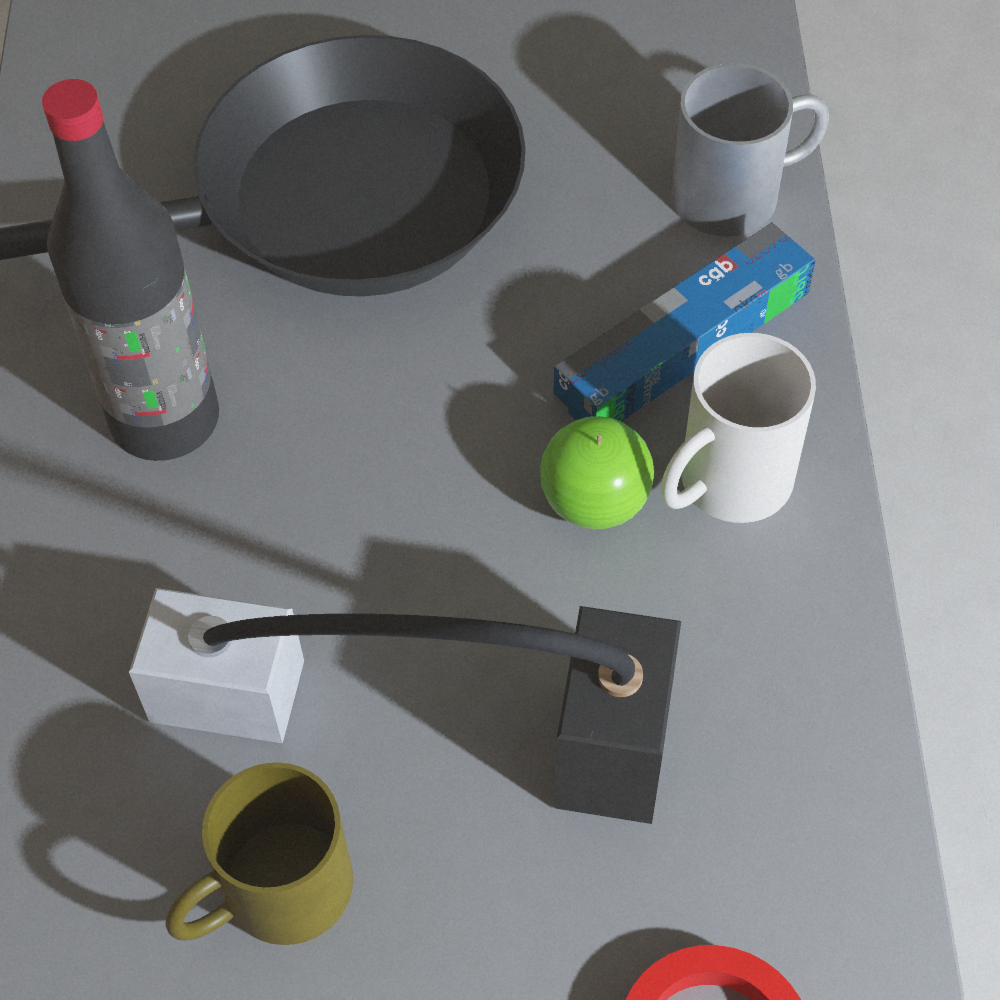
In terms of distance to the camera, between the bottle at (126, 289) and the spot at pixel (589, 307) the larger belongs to the spot at pixel (589, 307).
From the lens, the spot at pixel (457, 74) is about 53 inches away.
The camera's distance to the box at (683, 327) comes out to 48 inches.
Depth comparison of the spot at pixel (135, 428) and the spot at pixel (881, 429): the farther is the spot at pixel (881, 429).
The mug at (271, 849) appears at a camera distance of 42 inches.
